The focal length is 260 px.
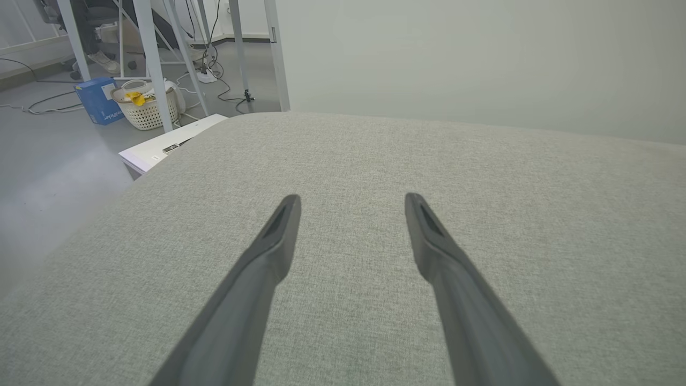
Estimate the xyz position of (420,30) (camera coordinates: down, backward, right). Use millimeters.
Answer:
(-302, -509, 154)

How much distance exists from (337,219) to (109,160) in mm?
1131

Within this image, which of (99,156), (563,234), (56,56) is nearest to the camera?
(563,234)

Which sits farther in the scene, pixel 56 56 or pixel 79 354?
pixel 56 56

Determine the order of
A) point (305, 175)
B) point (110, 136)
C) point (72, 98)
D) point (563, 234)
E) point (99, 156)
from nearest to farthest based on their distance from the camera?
point (563, 234)
point (305, 175)
point (99, 156)
point (110, 136)
point (72, 98)

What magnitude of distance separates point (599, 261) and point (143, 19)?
111.2 centimetres

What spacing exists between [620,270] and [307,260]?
23.0 centimetres

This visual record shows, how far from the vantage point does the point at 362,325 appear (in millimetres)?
161

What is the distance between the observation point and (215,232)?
0.220 metres

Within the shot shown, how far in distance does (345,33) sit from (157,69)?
0.679 m

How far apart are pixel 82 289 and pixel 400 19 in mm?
600

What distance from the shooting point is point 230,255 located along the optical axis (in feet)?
0.660

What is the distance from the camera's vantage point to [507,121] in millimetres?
564

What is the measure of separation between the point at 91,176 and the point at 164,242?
97.4 cm

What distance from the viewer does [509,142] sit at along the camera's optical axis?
330 millimetres

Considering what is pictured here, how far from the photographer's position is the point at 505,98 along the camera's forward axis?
1.772ft

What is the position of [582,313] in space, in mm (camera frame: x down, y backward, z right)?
(84, -160, 154)

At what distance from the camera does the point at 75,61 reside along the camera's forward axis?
1.803 m

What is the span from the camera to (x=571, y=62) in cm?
47.0

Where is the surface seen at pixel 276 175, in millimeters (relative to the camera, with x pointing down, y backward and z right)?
(-9, -279, -71)

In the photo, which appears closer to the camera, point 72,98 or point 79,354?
point 79,354

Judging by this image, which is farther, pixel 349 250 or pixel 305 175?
pixel 305 175

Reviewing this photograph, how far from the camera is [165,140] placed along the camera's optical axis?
0.712 metres
